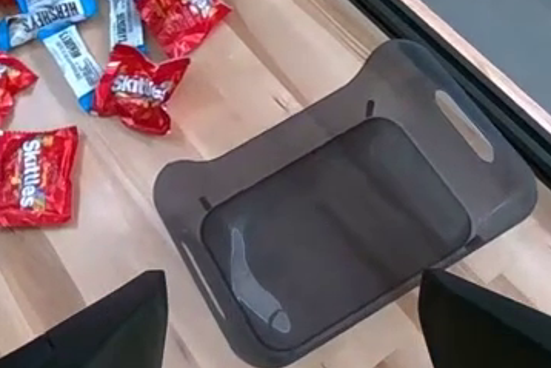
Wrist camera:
### What advance is still needed to bring the fingertips level with the dark translucent bin @ x=345, y=228?
Approx. 24.0cm.

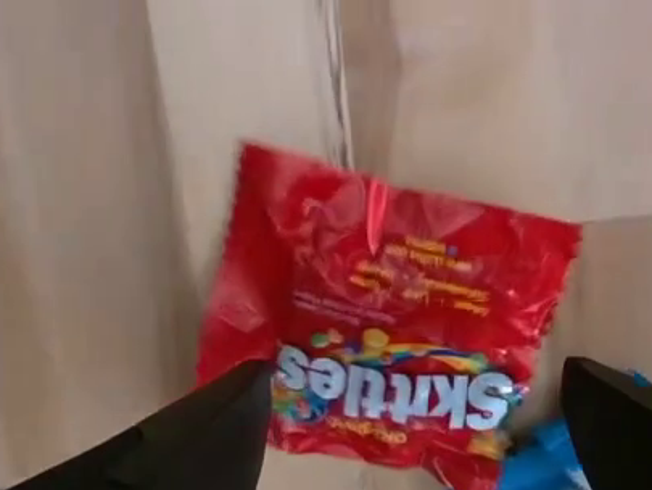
### What advance is still needed to bring the fingertips level with the blue-and-white packet @ x=543, y=482?
Approx. 0.6cm.

